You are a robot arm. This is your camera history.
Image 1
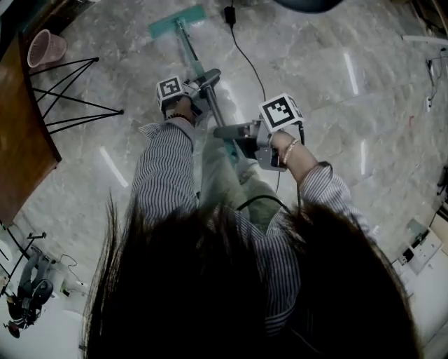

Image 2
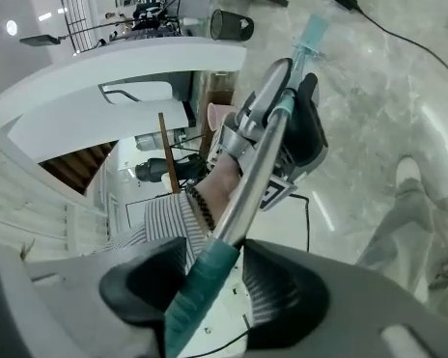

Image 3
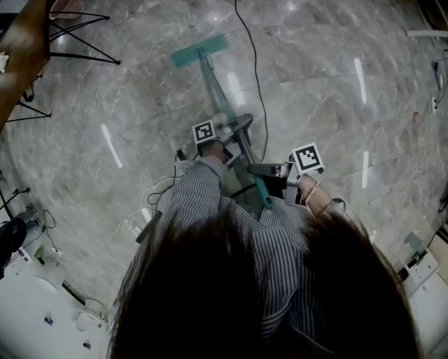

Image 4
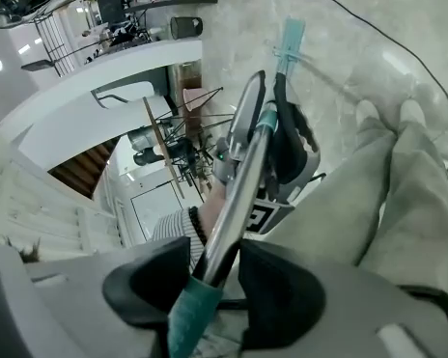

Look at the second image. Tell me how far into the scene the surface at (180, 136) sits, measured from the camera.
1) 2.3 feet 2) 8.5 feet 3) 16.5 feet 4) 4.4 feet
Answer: 2
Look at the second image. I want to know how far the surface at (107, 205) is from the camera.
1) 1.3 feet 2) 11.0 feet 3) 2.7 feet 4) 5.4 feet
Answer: 2
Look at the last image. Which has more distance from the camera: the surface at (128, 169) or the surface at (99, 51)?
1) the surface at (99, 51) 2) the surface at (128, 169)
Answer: 2
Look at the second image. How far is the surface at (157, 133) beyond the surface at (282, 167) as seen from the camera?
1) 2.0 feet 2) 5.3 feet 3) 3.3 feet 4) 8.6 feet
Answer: 4
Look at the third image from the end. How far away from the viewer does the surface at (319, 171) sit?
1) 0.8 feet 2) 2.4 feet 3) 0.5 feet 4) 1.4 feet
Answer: 2
